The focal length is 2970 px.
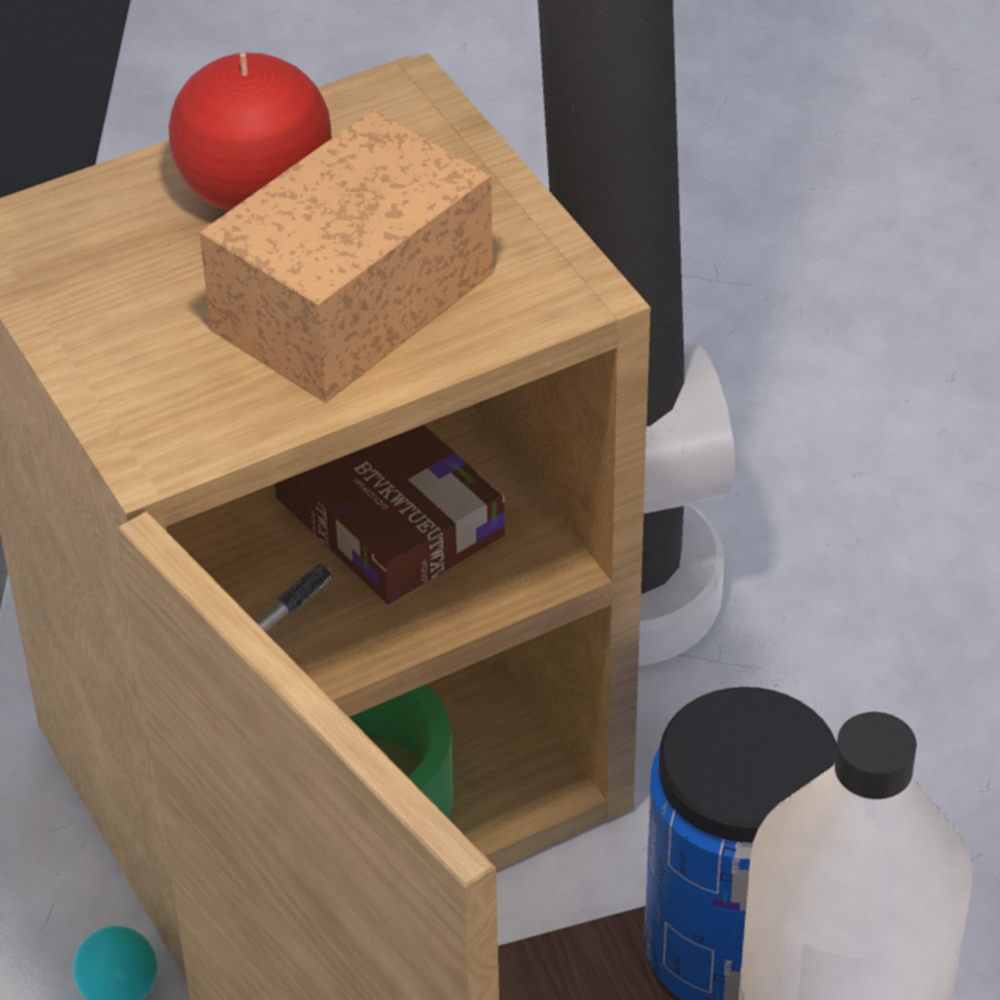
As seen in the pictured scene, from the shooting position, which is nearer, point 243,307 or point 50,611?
point 243,307

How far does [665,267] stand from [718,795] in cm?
26.7

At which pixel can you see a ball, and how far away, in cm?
(115,965), 139.2 cm

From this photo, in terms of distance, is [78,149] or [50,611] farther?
[78,149]

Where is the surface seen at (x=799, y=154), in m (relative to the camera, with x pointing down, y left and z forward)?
(-0.215, -0.186, 1.847)

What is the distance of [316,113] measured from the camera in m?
1.260

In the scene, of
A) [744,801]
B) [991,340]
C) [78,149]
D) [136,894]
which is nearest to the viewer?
[744,801]

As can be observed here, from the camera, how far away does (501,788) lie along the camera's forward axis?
4.869 ft

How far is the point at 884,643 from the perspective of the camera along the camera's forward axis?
1.571m

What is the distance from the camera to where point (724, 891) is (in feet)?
4.371

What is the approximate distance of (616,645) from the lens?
139.3 centimetres

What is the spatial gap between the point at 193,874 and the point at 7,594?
0.348 m

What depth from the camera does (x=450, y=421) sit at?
143.2cm

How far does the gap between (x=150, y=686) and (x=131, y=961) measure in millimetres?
222

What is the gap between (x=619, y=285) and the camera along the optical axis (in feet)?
4.117

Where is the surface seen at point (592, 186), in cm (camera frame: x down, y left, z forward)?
(-14.6, -4.3, 138.8)

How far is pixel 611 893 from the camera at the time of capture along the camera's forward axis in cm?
146.2

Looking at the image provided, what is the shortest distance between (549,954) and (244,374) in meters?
0.368
